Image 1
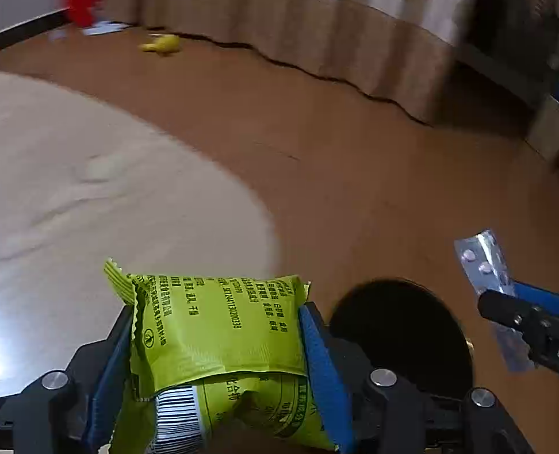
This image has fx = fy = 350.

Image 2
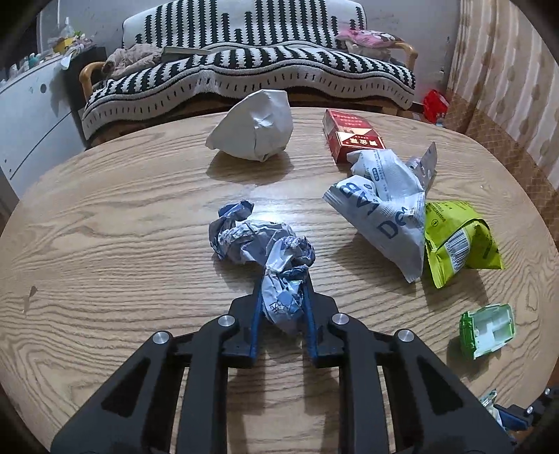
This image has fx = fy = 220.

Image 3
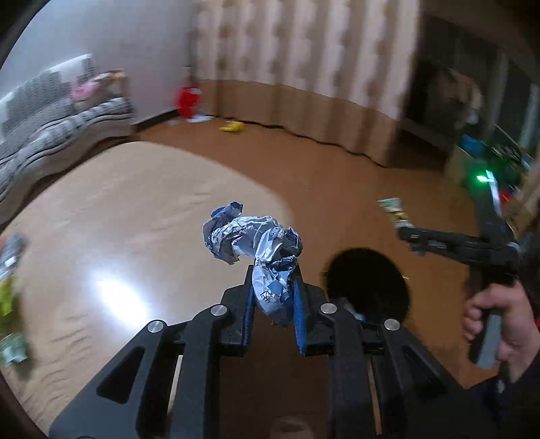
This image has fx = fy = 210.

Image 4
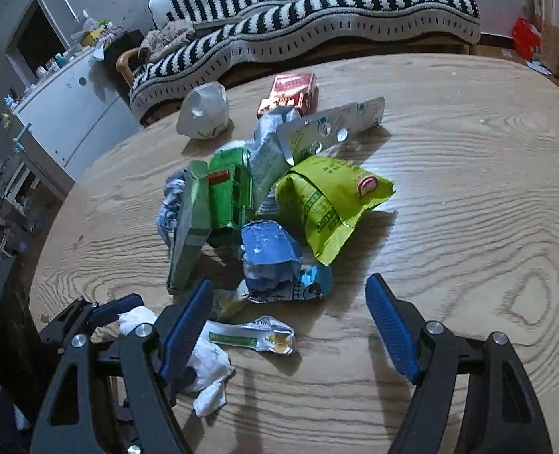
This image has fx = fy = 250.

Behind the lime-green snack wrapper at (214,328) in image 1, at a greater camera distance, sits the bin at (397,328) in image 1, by 17.6 inches.
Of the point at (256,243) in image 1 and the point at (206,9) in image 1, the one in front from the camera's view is the point at (256,243) in image 1.
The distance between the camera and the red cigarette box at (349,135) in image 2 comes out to 8.2 inches.
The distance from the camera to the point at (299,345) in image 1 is 4.2 inches.
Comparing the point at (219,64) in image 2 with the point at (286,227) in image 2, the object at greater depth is the point at (219,64) in image 2.
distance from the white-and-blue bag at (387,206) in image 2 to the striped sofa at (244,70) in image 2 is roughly 32.3 inches
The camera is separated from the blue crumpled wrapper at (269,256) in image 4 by 5.1 inches.
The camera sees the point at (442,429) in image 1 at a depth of 2.6 inches.
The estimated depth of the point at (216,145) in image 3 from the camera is 56.9 inches.
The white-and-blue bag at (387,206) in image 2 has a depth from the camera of 4.7 inches.
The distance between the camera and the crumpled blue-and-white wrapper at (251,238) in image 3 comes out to 4.4 inches.
